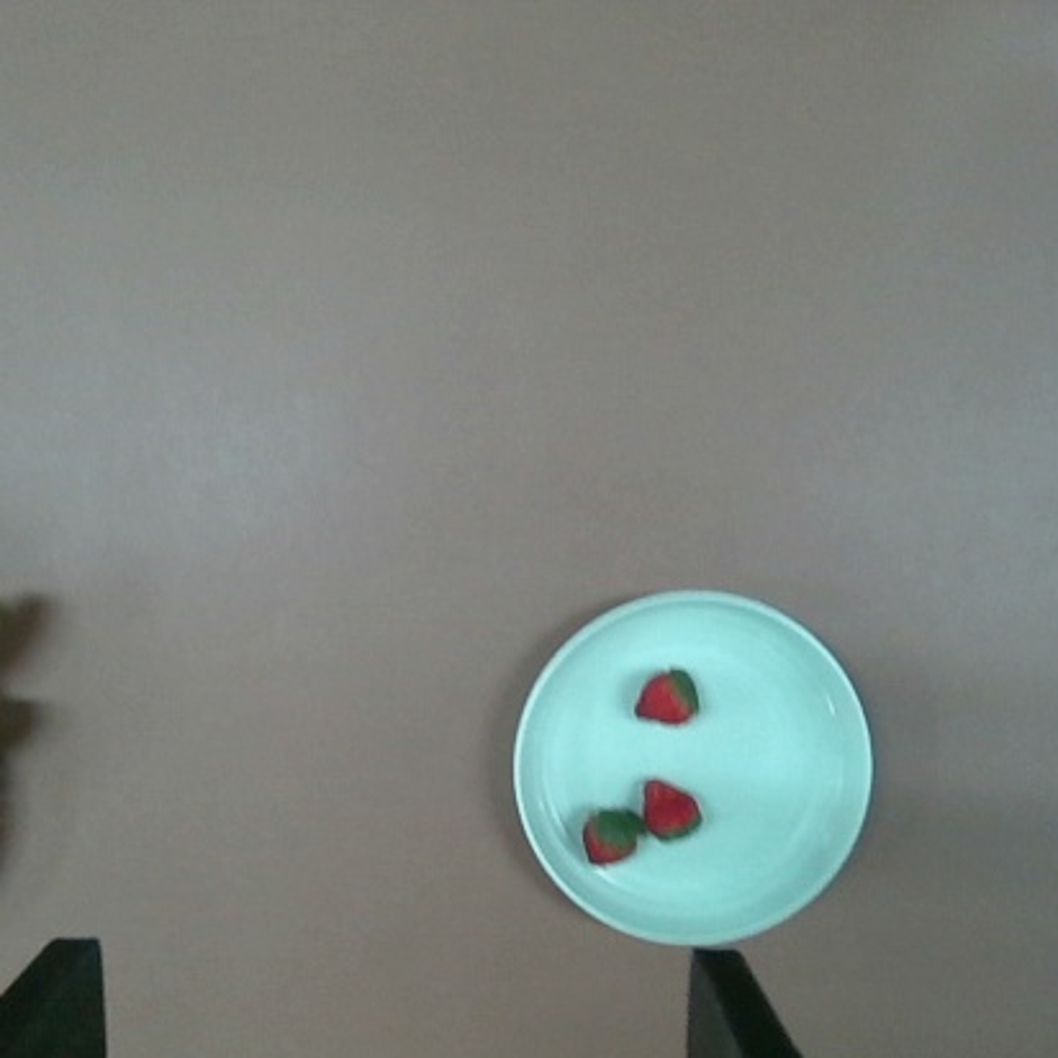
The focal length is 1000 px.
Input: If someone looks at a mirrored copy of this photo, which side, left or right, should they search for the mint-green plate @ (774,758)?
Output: left
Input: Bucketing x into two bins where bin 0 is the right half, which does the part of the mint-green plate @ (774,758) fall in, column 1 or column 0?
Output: column 0
